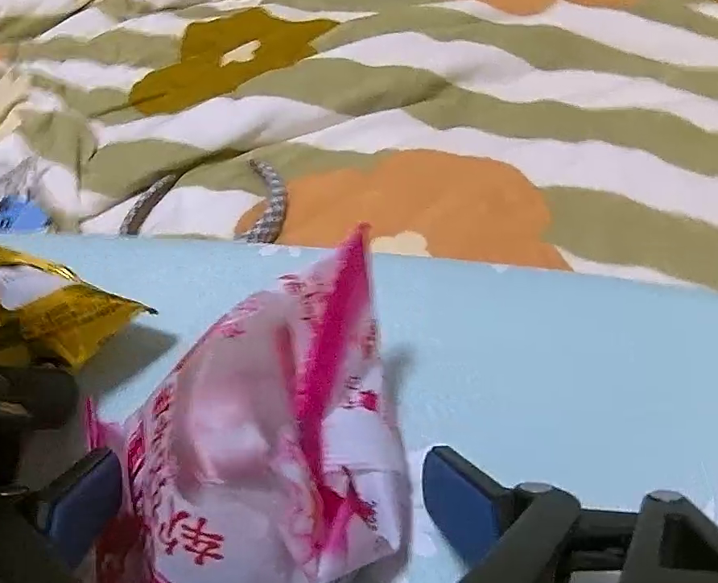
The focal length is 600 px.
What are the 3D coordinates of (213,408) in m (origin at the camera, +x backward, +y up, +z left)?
(-0.108, -0.022, 0.027)

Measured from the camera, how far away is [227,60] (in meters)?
0.63

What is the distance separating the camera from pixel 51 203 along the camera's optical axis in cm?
51.7

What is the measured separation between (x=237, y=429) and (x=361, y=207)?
14.22 inches

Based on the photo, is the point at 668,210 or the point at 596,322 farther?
the point at 668,210

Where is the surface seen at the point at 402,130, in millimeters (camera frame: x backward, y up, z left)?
(-511, 140, -40)

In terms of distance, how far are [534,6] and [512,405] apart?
60.1 cm

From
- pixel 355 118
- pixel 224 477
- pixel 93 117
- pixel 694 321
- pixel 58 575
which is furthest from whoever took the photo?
pixel 93 117

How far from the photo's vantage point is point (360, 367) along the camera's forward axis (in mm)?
121

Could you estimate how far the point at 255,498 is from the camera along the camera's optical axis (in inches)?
4.03

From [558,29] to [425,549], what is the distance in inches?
23.77

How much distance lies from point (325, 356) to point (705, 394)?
108mm

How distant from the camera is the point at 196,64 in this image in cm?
64.4

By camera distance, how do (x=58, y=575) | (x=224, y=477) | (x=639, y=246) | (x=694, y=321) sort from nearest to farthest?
(x=58, y=575), (x=224, y=477), (x=694, y=321), (x=639, y=246)

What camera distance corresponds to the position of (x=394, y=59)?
555 mm

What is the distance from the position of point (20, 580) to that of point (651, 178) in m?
0.49

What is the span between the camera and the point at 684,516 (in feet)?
0.26

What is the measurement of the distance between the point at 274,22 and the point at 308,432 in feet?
2.14

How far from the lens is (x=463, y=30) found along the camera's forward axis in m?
0.58

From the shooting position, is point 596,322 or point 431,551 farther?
point 596,322

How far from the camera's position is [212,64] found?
637mm

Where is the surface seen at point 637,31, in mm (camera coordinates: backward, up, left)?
(-568, 286, -316)
